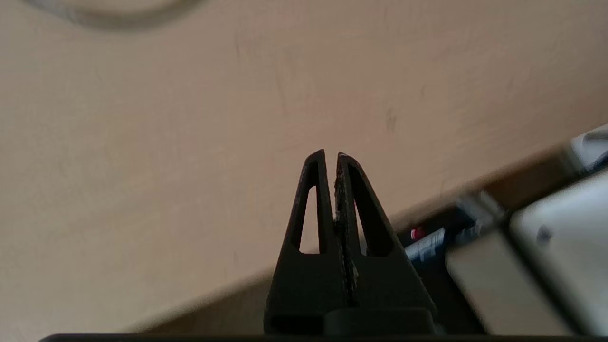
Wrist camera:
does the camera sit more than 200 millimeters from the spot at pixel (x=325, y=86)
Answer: yes
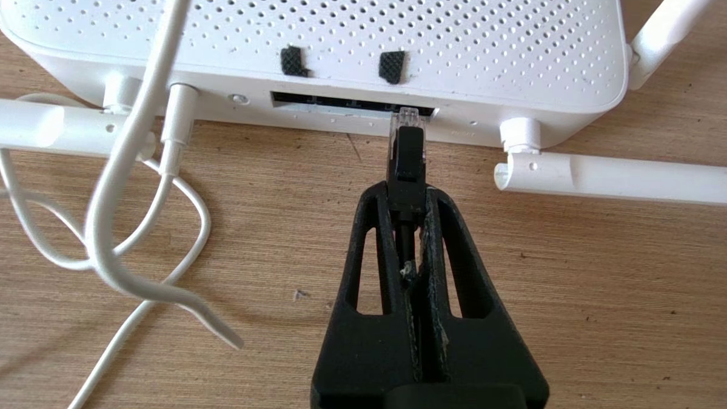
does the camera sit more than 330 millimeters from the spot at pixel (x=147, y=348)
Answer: no
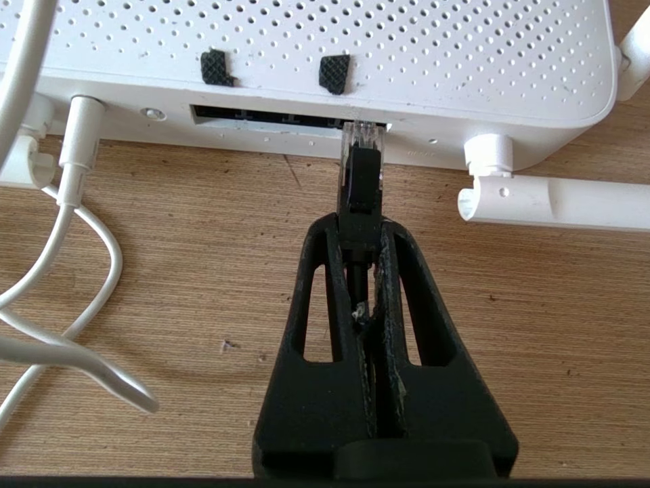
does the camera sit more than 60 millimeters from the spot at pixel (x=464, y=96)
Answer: yes
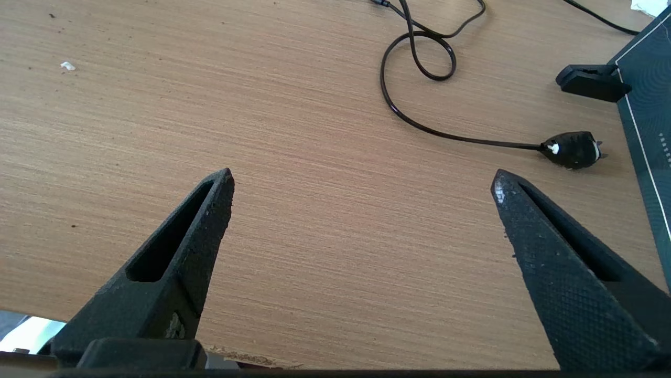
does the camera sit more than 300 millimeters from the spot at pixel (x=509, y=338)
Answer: no
